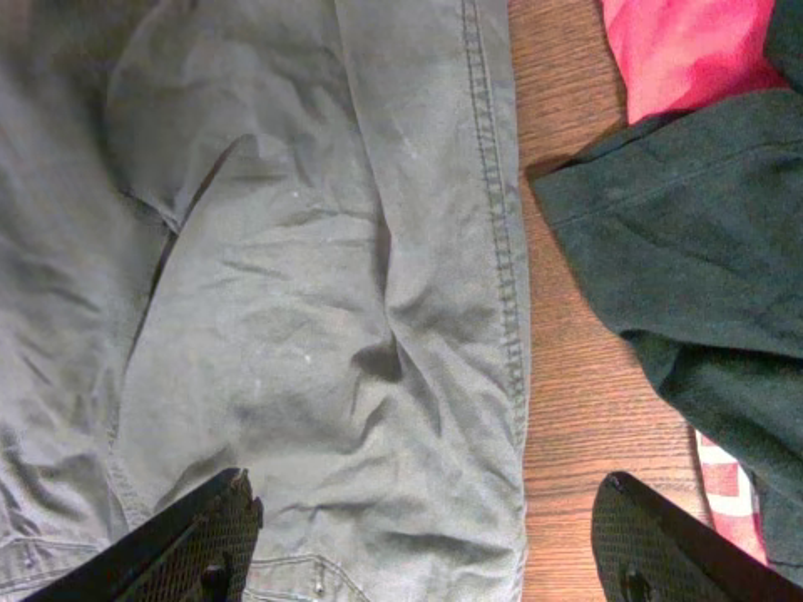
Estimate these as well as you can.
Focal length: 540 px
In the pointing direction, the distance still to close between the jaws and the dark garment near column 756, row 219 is 137 mm.
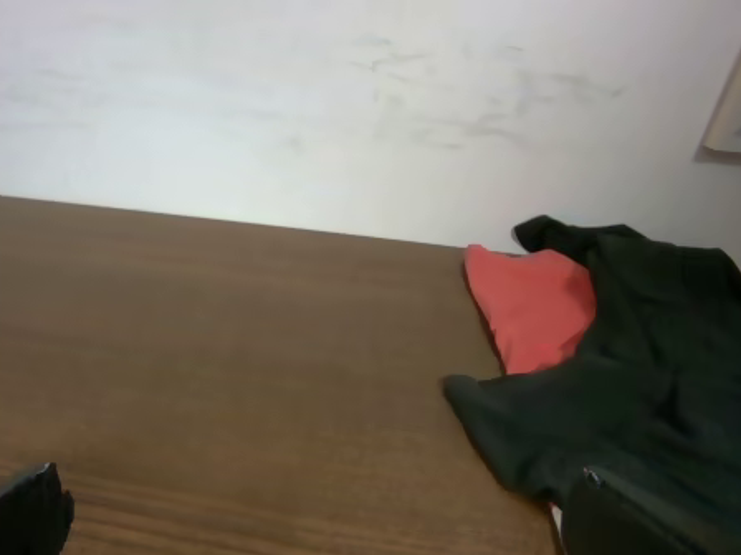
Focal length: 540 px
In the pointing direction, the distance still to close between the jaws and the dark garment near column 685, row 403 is 191 mm.
